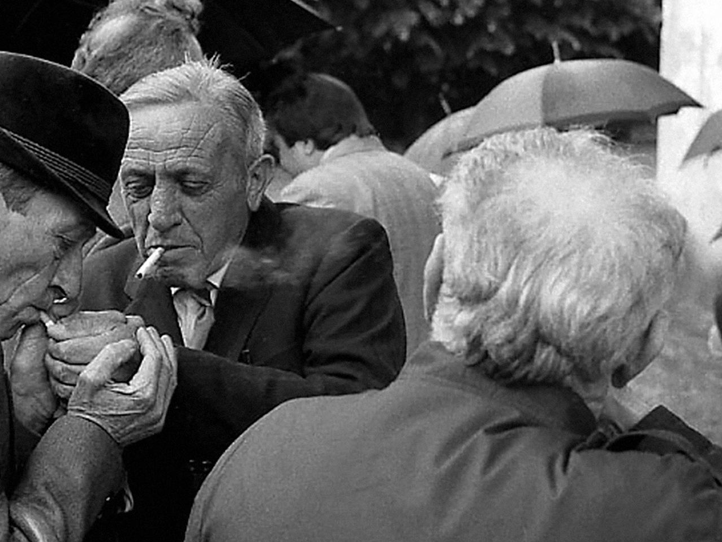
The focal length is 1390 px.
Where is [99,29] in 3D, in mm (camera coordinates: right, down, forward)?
(-526, -489, 2876)

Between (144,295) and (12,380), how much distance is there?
19.2 inches

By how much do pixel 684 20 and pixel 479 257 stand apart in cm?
830

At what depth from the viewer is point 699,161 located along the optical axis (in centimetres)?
926

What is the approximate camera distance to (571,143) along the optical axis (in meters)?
1.70

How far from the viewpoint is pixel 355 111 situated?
4.55 metres

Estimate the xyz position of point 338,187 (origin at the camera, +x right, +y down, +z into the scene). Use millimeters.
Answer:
(-66, -251, 4227)

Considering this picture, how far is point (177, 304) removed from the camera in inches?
98.3

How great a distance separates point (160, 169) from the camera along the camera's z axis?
2396mm

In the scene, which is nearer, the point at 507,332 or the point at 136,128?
the point at 507,332

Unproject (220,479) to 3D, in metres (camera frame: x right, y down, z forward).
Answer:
(-0.17, 0.25, 1.68)

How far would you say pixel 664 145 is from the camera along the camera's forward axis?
981 cm

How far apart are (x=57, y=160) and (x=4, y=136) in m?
0.08

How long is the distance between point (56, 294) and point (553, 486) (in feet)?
2.79

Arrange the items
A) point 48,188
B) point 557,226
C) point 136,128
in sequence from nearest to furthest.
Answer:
point 557,226
point 48,188
point 136,128

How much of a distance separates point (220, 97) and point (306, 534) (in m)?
1.08

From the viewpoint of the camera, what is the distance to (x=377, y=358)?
2.42 m

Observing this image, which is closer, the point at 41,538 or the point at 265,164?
the point at 41,538

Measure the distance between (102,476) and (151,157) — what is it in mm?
684

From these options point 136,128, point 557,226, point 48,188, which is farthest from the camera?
point 136,128

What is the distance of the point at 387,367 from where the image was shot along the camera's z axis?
96.2 inches

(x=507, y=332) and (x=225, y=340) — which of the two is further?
(x=225, y=340)

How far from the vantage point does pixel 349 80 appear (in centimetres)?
1664
